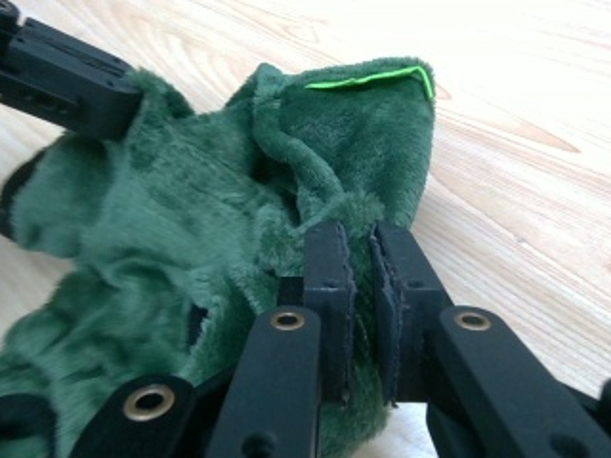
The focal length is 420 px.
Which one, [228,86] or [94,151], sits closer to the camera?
[94,151]

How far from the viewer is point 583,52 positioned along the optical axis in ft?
0.775

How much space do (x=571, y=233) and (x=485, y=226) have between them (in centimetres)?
3.6

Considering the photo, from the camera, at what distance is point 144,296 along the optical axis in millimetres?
163

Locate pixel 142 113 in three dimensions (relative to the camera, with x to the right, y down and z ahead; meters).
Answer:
(-0.060, -0.042, 0.154)

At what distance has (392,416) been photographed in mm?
150

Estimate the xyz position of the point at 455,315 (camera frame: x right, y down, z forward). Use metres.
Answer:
(0.026, 0.015, 0.070)

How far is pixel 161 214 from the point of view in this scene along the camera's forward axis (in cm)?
15.1

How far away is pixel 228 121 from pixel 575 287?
157 mm

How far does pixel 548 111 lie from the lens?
0.217m

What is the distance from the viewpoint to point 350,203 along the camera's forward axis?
0.102 metres

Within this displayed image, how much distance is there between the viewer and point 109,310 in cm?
16.4

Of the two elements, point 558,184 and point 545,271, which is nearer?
point 545,271

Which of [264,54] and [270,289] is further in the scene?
[264,54]

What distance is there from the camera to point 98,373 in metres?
0.148

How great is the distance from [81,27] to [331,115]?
28.8 centimetres

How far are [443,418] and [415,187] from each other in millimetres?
65
